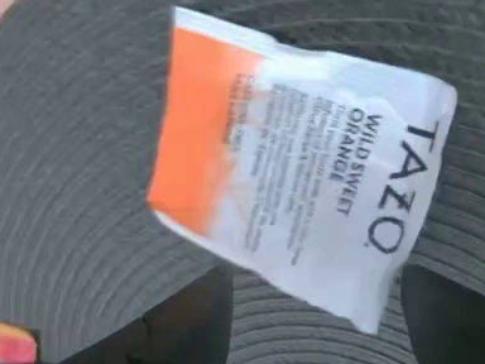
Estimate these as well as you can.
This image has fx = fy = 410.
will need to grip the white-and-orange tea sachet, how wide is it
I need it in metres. 0.08 m
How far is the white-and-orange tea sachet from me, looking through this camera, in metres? 0.10 m
